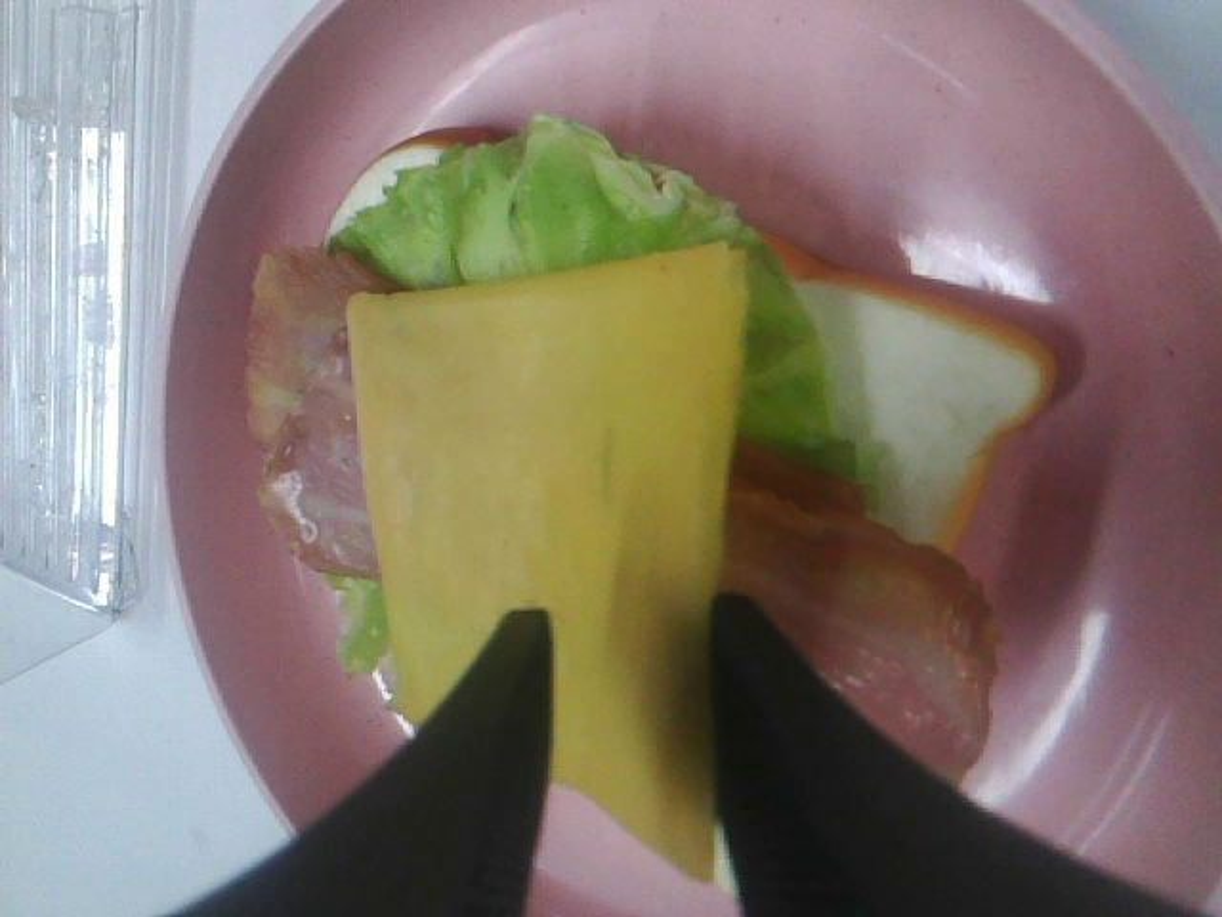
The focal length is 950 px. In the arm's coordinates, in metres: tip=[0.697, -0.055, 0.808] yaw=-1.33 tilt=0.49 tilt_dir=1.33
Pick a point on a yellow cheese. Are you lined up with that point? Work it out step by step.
Yellow cheese: pixel (545, 419)
Spot straight below the gripper: (630, 657)
Offset right in the picture ≈ -0.015 m
Offset up in the picture ≈ 0.030 m
Picture right, in the arm's axes = (cos(yaw), sin(yaw)) = (cos(-1.33), sin(-1.33)) = (0.238, -0.971)
Picture up, in the arm's axes = (-sin(yaw), cos(yaw)) = (0.971, 0.238)
Move = offset right × picture right + offset up × picture up = -0.015 × (0.238, -0.971) + 0.030 × (0.971, 0.238) = (0.026, 0.022) m
New position = tip + move = (0.697, -0.055) + (0.026, 0.022) = (0.723, -0.033) m
Length of the move = √(0.026² + 0.022²) = 0.034 m
Lined up (within 0.02 m)? 0.034 ≥ 0.02, so no
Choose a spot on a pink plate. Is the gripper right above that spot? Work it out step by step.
Pink plate: pixel (974, 144)
Spot straight below the gripper: (630, 657)
Offset right in the picture ≈ 0.036 m
Offset up in the picture ≈ 0.070 m
Picture right, in the arm's axes = (cos(yaw), sin(yaw)) = (cos(-1.33), sin(-1.33)) = (0.238, -0.971)
Picture up, in the arm's axes = (-sin(yaw), cos(yaw)) = (0.971, 0.238)
Move = offset right × picture right + offset up × picture up = 0.036 × (0.238, -0.971) + 0.070 × (0.971, 0.238) = (0.077, -0.018) m
New position = tip + move = (0.697, -0.055) + (0.077, -0.018) = (0.774, -0.073) m
Length of the move = √(0.077² + (-0.018)²) = 0.079 m
Lined up (within 0.02 m)? 0.079 ≥ 0.02, so no
